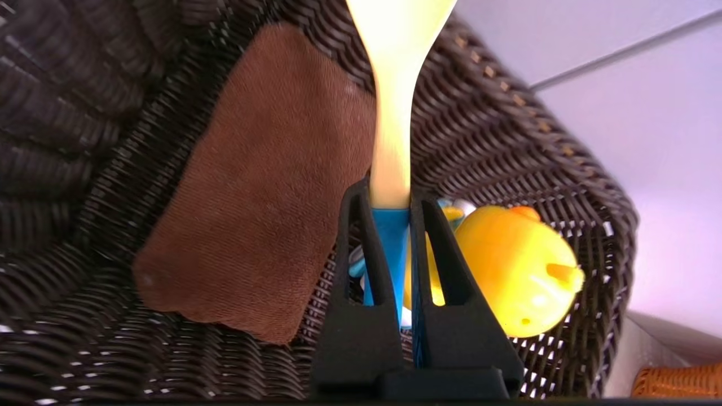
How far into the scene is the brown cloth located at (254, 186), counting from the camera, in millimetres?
approximately 145 mm
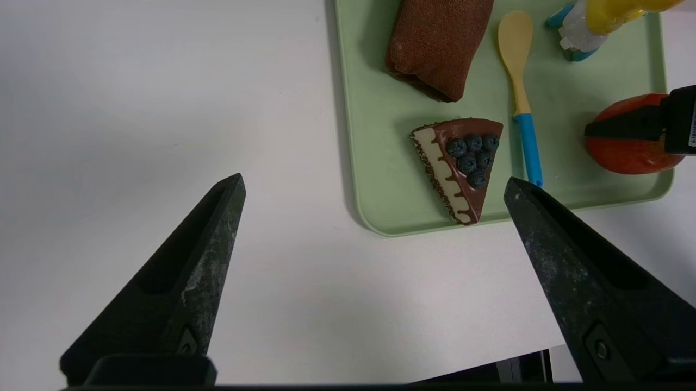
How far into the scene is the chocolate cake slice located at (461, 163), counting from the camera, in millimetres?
approximately 287 mm
